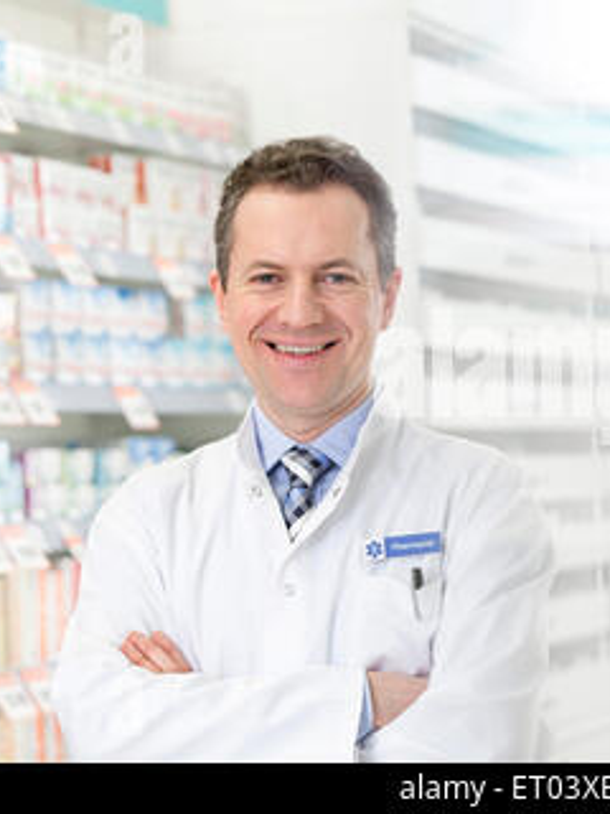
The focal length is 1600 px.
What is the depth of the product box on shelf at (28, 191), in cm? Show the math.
Edge pixels: (22, 155), (28, 237)
Physical span ≈ 19.3 cm
Span in the image = √((28 − 22)² + (237 − 155)²) = 82 px
Depth = focal length × physical span / span in the image = 1600 × 19.3 / 82 = 376.6 cm
